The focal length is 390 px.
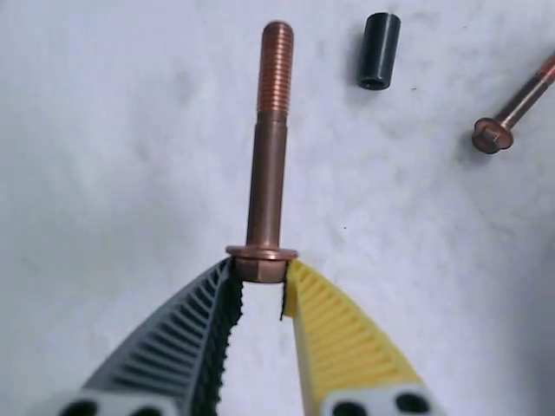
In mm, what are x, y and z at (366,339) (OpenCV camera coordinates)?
(21, 31, 95)

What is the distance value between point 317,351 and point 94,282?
0.543ft

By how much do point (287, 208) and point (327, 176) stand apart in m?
0.03

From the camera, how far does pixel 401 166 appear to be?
8.19 inches

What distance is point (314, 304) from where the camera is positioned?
107 mm

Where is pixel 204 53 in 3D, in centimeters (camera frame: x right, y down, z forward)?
(-4.1, -8.6, 21.7)

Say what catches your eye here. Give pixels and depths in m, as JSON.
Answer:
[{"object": "copper bolt", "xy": [268, 172], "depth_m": 0.120}]

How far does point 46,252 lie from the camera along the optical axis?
0.22 metres

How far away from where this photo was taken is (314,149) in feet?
0.69

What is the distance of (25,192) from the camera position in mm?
220

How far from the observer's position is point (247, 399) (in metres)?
0.21

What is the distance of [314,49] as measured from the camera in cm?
21.3

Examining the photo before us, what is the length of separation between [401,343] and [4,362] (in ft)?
0.71

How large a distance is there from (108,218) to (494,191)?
0.21m

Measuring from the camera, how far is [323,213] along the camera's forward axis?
20.9 cm
